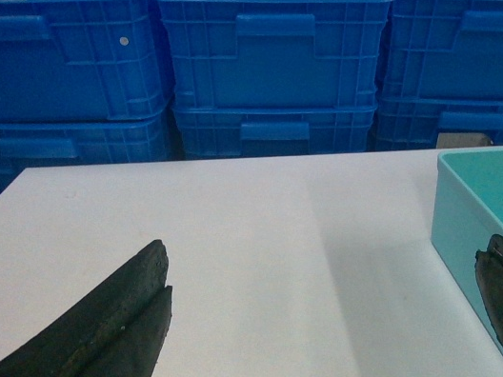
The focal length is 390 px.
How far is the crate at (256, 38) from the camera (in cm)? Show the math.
Real size ~ 28.6 cm
Edges: (169, 40), (379, 37)
Size in the image = sqrt((379 - 169)**2 + (40 - 37)**2) = 210 px
Distance = focal length * real size / size in the image = 390 * 28.6 / 210 = 53.1 cm
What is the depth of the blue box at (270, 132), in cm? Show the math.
Real size ~ 28.8 cm
Edges: (181, 133), (367, 132)
Size in the image = sqrt((367 - 181)**2 + (133 - 132)**2) = 186 px
Distance = focal length * real size / size in the image = 390 * 28.8 / 186 = 60.4 cm
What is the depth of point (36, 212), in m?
0.450
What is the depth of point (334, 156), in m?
0.558
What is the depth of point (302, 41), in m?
0.524
